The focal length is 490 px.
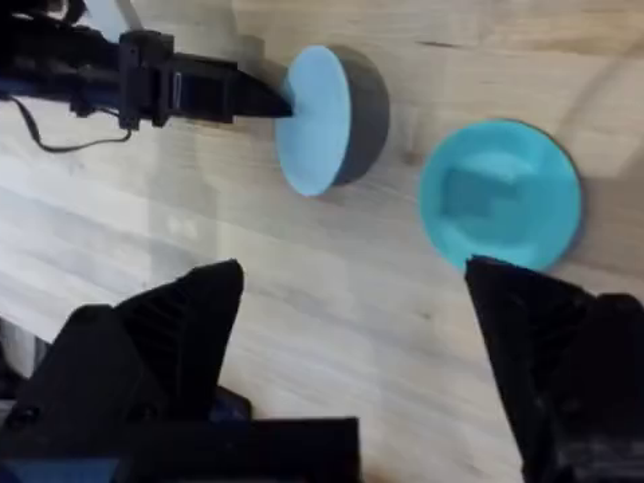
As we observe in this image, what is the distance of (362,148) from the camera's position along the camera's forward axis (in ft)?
1.31

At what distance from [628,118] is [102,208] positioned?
1.803ft

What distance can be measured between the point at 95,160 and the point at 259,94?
29.3 centimetres

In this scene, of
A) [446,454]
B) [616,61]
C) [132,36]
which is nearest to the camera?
[616,61]

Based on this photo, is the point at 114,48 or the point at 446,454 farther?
the point at 446,454

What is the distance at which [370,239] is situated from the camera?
0.42 m

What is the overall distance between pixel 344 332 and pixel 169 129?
0.27 m

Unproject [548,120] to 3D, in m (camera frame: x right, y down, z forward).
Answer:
(0.153, -0.082, 0.322)

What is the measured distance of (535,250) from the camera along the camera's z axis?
34.0 cm

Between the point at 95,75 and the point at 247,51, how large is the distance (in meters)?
0.13

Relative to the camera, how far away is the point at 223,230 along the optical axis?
50.7 cm

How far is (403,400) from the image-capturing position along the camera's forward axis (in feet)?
1.45

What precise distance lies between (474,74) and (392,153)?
3.36 inches

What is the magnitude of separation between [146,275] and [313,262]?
0.24m

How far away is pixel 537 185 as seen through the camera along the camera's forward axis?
33.0 cm

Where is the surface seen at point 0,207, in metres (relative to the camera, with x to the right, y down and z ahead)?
(-0.456, -0.049, 0.724)

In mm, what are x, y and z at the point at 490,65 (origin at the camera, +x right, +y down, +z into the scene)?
(117, -123, 333)

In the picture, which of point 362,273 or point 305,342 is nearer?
point 362,273

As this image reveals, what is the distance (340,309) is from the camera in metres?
0.45

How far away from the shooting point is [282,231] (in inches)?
18.37

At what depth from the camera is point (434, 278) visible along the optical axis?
0.40 metres

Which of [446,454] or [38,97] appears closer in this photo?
[38,97]

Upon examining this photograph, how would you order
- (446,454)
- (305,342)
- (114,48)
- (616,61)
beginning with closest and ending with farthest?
(616,61)
(114,48)
(446,454)
(305,342)
